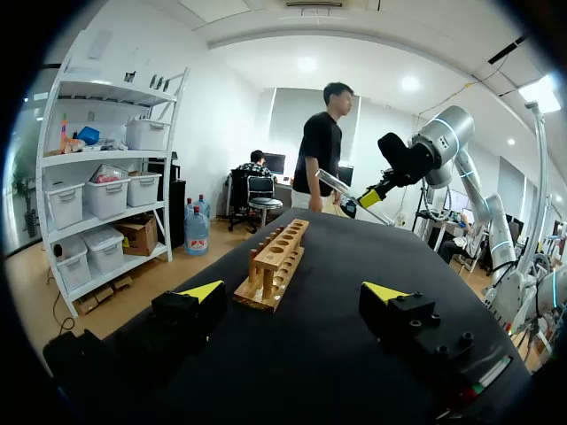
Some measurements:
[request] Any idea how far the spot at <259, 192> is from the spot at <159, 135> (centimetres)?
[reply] 127.9
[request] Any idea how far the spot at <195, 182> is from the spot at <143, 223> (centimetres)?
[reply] 118.5
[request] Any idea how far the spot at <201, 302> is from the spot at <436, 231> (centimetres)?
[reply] 302.5
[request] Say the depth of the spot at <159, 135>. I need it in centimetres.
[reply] 106.0
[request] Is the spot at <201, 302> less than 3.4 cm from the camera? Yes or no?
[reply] No.
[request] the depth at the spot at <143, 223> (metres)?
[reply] 1.159
